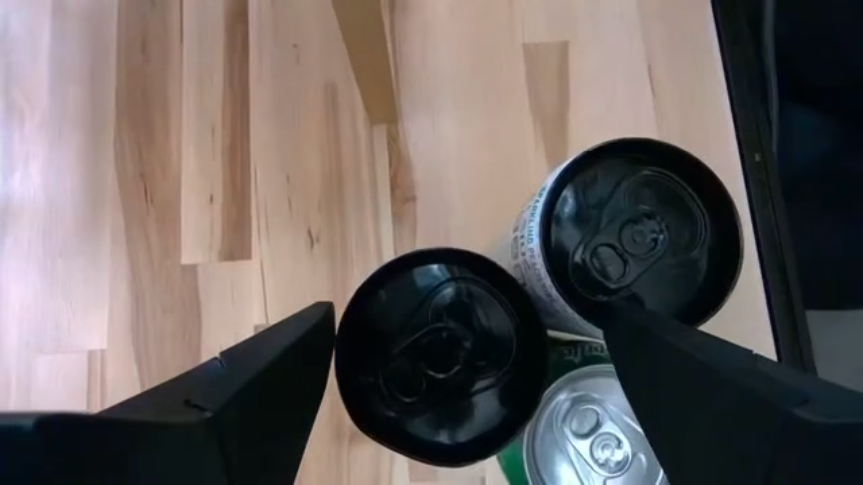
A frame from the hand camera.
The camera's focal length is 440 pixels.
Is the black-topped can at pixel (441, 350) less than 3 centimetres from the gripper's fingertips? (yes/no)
Yes

